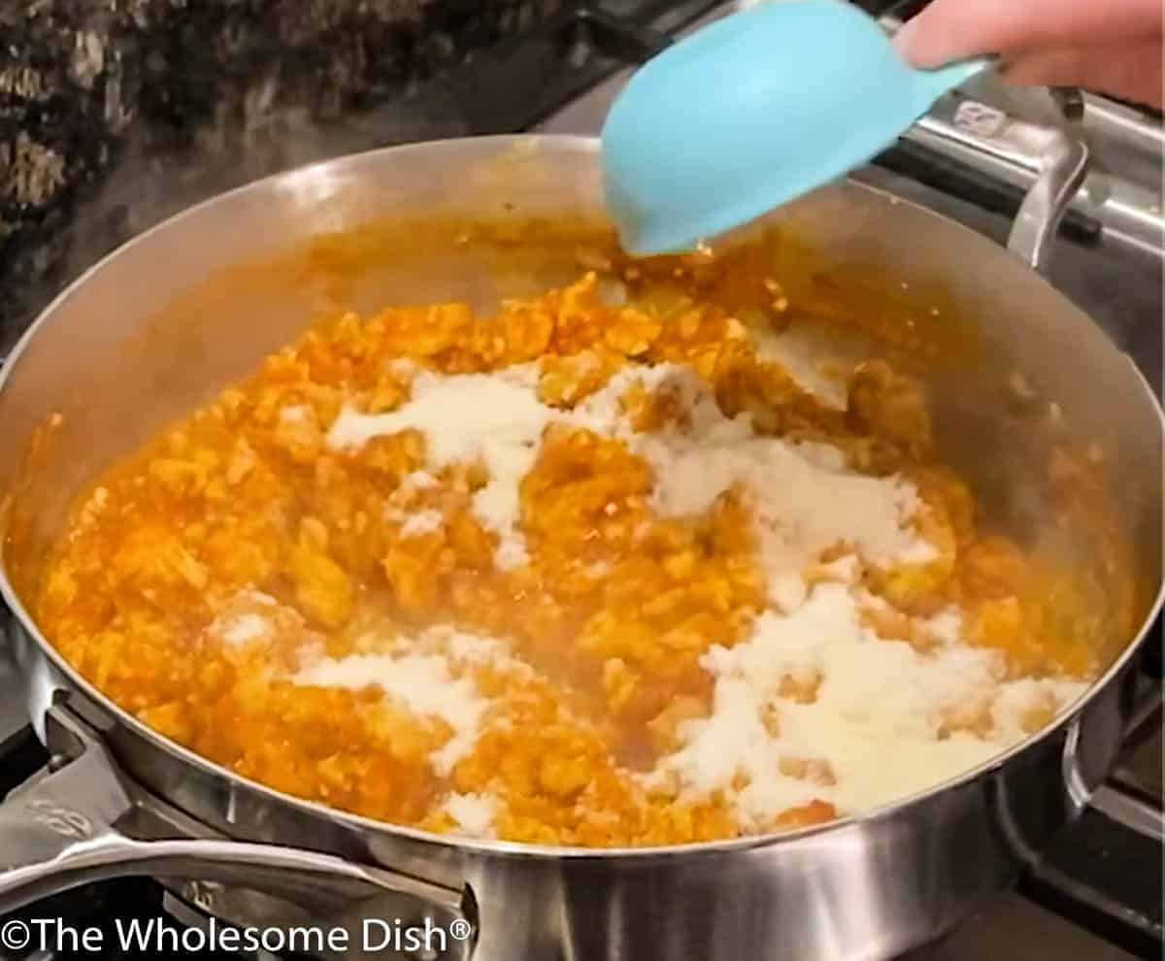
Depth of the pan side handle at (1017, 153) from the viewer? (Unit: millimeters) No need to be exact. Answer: about 807 millimeters
